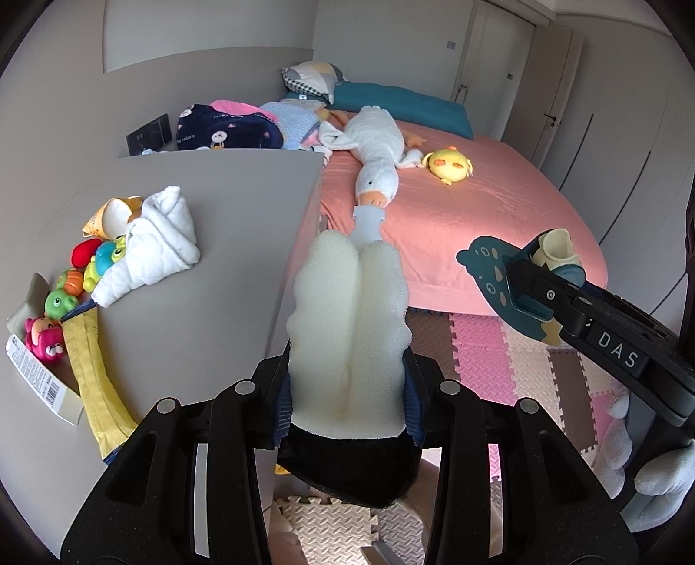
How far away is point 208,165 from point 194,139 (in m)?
0.307

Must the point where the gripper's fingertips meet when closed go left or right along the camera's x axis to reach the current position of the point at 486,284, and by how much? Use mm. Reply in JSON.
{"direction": "right", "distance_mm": 81}

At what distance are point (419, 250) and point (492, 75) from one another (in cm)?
400.7

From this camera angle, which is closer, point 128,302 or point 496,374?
point 128,302

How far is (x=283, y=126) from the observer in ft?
2.729

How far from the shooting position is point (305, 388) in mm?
91

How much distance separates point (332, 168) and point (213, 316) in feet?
2.850

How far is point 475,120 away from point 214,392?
461.7cm

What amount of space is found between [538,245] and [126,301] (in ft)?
1.080

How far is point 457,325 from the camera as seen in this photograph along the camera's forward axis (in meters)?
1.110

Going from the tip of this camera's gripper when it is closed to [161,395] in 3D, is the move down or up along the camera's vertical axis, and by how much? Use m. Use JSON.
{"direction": "down", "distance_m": 0.048}

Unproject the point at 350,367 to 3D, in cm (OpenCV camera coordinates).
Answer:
(0.0, 3.3, 9.4)

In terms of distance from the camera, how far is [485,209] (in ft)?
3.120

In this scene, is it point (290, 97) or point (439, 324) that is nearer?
point (439, 324)

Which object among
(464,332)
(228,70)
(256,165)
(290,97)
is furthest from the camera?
(290,97)

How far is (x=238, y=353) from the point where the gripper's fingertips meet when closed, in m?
0.094

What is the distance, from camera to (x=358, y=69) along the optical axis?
7.175ft

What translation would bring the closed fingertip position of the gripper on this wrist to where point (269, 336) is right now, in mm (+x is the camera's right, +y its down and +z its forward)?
(-59, 9, 62)

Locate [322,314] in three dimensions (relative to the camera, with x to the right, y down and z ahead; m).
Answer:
(-0.010, 0.014, 0.100)

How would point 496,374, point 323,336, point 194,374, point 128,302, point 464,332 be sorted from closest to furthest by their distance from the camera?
point 323,336 < point 194,374 < point 128,302 < point 496,374 < point 464,332

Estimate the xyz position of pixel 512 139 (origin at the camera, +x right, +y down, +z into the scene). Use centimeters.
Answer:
(199.0, -168.0, 250.8)

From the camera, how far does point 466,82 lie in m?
2.960

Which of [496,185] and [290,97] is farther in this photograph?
[290,97]

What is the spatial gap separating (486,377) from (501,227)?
60.7cm

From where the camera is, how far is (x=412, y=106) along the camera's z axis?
5.176 feet

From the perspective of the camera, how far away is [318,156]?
406 mm

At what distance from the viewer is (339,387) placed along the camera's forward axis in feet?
0.299
